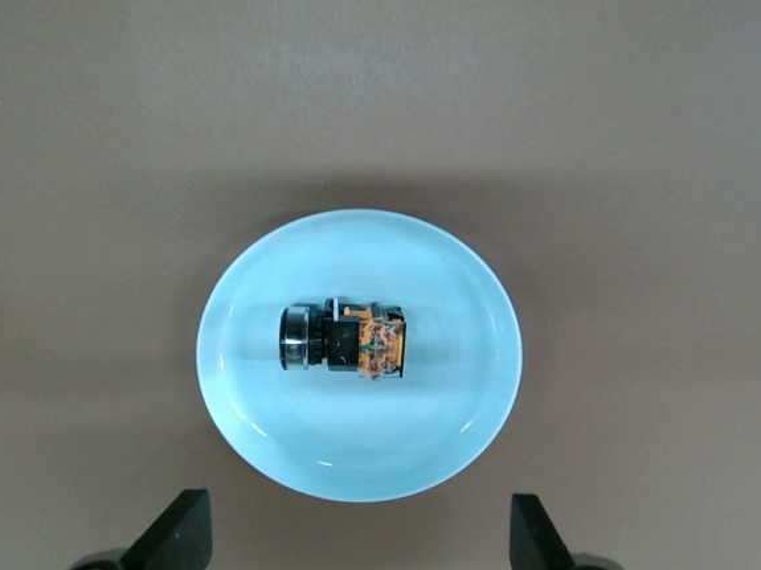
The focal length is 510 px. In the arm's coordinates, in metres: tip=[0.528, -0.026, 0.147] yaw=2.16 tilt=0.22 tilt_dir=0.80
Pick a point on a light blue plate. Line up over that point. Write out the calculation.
Light blue plate: at (335, 435)
Spot straight below the gripper: (365, 355)
Gap right in the image ≈ -0.022 m
Gap up in the image ≈ -0.068 m
Image right, in the arm's axes = (cos(yaw), sin(yaw)) = (cos(2.16), sin(2.16)) = (-0.556, 0.831)
Image up, in the arm's axes = (-sin(yaw), cos(yaw)) = (-0.831, -0.556)
Move = gap right · image right + gap up · image up = -0.022 · (-0.556, 0.831) + (-0.068) · (-0.831, -0.556) = (0.069, 0.020) m
New position = tip + move = (0.528, -0.026) + (0.069, 0.020) = (0.597, -0.006) m
Distance to move = √(0.069² + 0.020²) = 0.072 m
Lined up before moving (within 0.02 m)? 0.072 ≥ 0.02, so no
